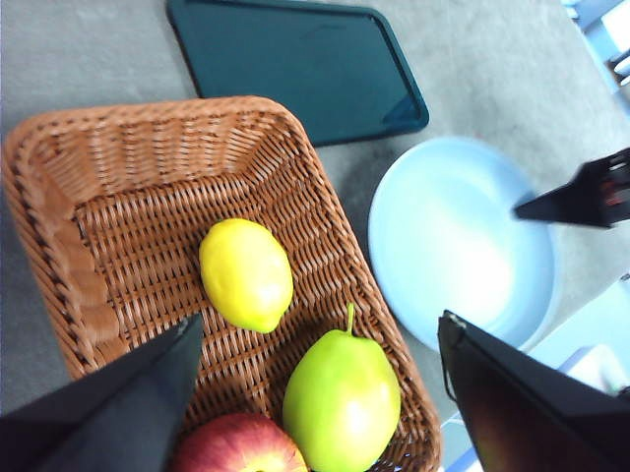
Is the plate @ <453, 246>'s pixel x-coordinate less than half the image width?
No

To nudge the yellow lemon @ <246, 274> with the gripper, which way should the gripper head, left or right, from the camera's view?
Left

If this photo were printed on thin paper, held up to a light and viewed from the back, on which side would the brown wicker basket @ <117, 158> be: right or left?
Right

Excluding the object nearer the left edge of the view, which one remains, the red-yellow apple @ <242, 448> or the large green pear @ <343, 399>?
The large green pear

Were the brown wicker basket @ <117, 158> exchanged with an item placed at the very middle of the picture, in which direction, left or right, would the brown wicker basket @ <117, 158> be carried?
Right

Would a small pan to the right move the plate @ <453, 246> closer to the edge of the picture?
No

